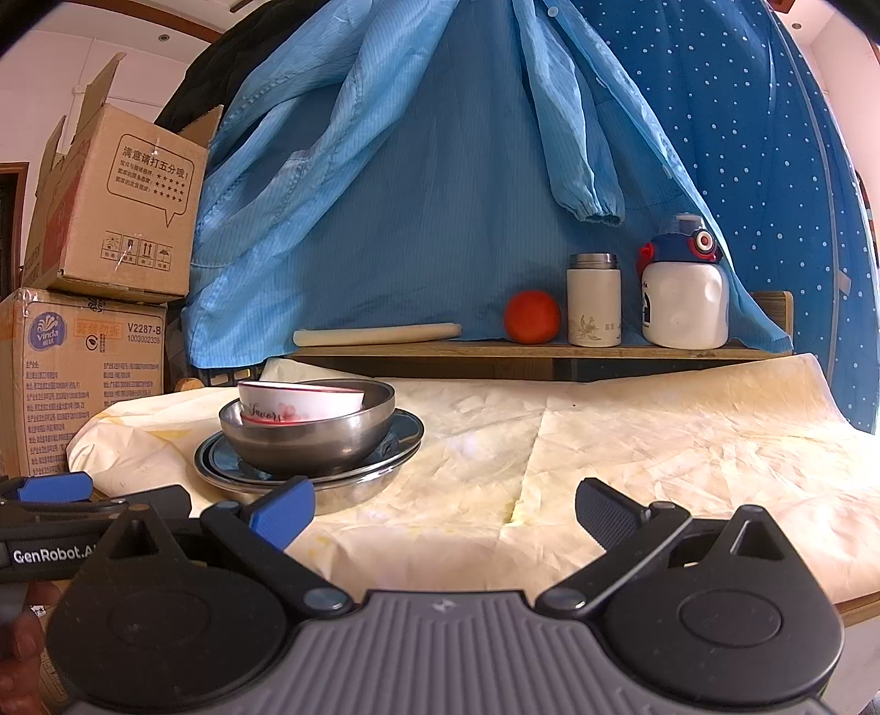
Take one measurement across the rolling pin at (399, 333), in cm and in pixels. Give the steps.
True size ≈ 23.9 cm
Edge pixels: (293, 339), (460, 331)
Size in the image = √((460 - 293)² + (339 - 331)²) = 167 px
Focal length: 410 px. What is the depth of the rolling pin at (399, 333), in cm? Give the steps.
Distance = focal length × true size / size in the image = 410 × 23.9 / 167 = 58.7 cm
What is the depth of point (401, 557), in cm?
15.9
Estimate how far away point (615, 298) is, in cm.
43.3
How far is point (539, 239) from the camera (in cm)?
48.0
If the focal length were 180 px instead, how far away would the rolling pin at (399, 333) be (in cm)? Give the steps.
Distance = focal length × true size / size in the image = 180 × 23.9 / 167 = 25.8 cm
